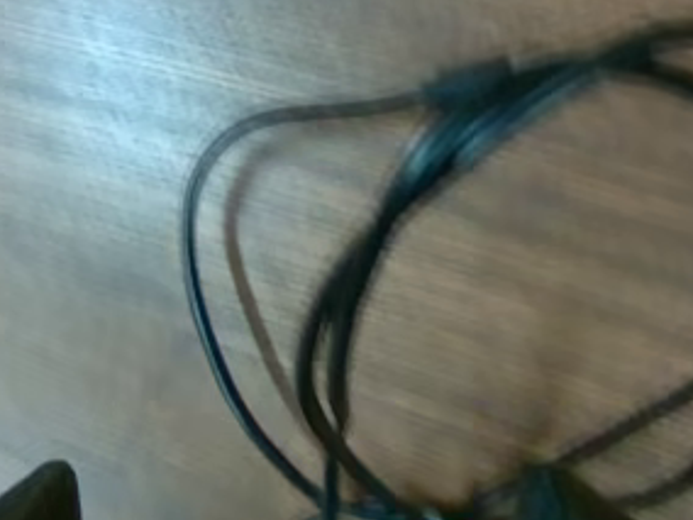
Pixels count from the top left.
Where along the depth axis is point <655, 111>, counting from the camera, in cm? 18.0
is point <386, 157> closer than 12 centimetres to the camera No.
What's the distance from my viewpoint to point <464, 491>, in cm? 19.1
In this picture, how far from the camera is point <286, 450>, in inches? 7.8
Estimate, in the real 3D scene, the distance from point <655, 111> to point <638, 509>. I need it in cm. 8.9
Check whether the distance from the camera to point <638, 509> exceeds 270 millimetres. No.
